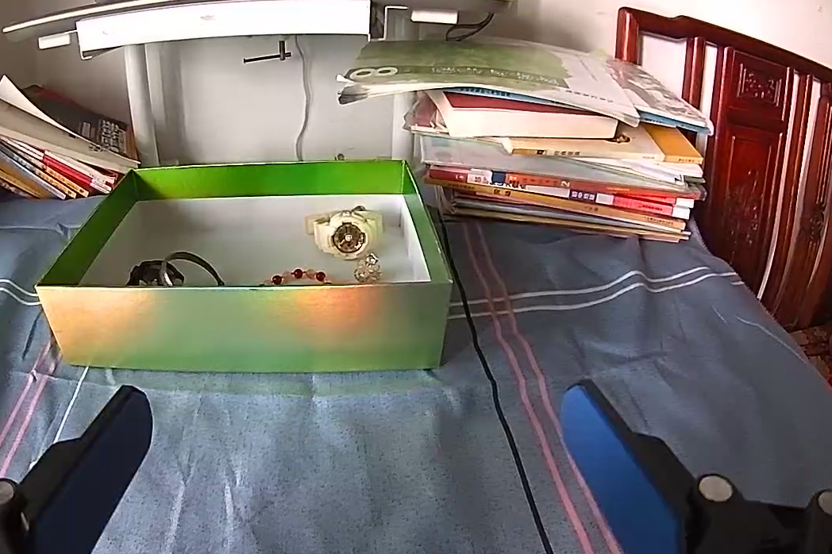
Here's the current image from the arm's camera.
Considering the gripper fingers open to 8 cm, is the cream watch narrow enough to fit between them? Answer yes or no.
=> Yes.
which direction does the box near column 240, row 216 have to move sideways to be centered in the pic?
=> Right.
